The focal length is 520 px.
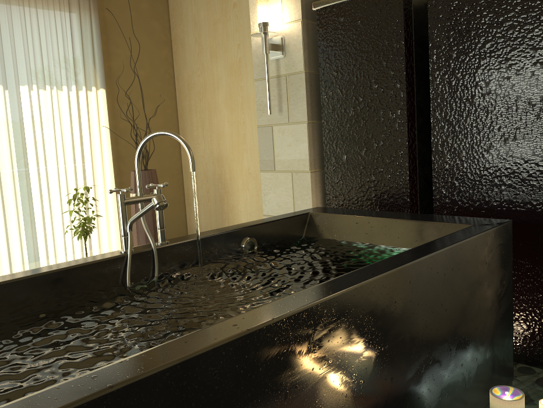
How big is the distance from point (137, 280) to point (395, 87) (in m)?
1.67

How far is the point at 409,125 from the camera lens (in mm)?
2752

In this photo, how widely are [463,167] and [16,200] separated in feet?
10.0

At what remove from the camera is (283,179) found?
3.43m

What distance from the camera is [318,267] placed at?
204 centimetres

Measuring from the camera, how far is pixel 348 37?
293cm

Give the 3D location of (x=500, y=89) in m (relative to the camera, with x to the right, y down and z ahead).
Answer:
(1.06, -0.53, 2.37)

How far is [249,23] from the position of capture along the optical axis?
3.92m

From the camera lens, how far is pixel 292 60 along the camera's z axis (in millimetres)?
3230

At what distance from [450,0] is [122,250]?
192 centimetres

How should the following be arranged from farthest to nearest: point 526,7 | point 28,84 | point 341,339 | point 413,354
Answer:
point 28,84 > point 526,7 > point 413,354 > point 341,339

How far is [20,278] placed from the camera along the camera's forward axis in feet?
5.63

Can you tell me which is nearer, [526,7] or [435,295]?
[435,295]

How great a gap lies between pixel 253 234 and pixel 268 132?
1199 millimetres

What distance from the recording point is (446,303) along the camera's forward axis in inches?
69.3

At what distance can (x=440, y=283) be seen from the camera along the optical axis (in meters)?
1.72

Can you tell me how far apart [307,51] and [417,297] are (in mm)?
2002

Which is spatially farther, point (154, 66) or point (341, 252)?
point (154, 66)

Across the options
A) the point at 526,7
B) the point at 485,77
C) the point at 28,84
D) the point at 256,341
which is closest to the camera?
the point at 256,341

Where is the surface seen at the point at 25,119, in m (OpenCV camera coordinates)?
(-1.79, -0.61, 3.78)

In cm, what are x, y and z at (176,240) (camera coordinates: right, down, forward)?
(-40, 15, 218)

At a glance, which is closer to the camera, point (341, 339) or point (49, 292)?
point (341, 339)

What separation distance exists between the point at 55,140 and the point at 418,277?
321 centimetres
